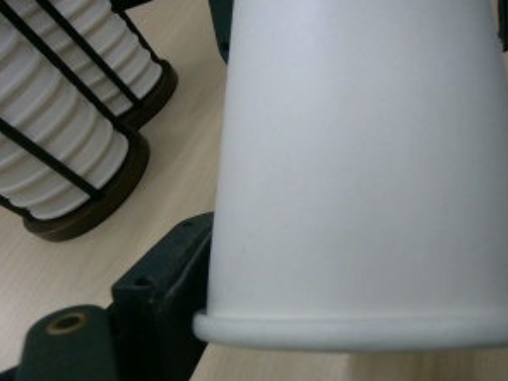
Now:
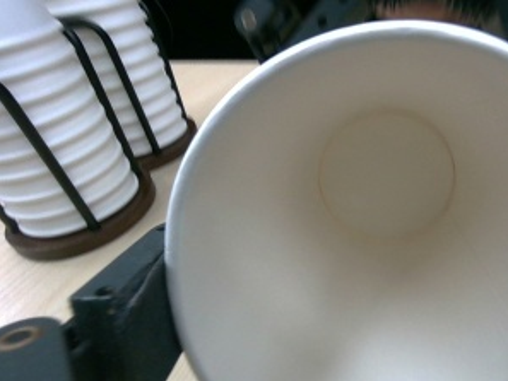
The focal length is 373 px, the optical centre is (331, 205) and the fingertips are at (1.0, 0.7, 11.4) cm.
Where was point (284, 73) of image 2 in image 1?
out of view
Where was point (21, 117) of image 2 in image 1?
out of view
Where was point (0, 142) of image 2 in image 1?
out of view
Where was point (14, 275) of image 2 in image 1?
[44, 259]
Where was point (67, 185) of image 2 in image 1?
[52, 161]
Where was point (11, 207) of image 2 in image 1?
[13, 197]
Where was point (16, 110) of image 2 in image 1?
out of view
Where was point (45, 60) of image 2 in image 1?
out of view
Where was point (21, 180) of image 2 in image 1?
[7, 167]
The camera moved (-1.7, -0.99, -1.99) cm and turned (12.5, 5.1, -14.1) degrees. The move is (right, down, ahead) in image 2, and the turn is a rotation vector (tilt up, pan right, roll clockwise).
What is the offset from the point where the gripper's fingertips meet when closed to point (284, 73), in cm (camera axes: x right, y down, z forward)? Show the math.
In image 1: out of view, so can't triangulate
Depth ~ 6.1 cm
Right of the camera = (x - centre x) * depth / focal length = (284 - 331) * 6.1 / 373 = -0.8 cm
Down from the camera = (y - centre y) * depth / focal length = (73 - 205) * 6.1 / 373 = -2.2 cm
From the fingertips = (right, down, depth) - fingertips = (-0.8, -2.2, 6.1) - (1.0, 0.7, 11.4) = (-1.8, -2.9, -5.3) cm
Between the fingers? no
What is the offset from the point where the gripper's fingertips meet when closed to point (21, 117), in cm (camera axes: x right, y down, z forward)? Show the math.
In image 1: out of view, so can't triangulate
Depth ~ 20.7 cm
Right of the camera ~ -17.5 cm
Down from the camera ~ -5.0 cm
From the fingertips = (right, down, depth) - fingertips = (-17.5, -5.0, 20.7) - (1.0, 0.7, 11.4) = (-18.5, -5.7, 9.3) cm
Between the fingers? no
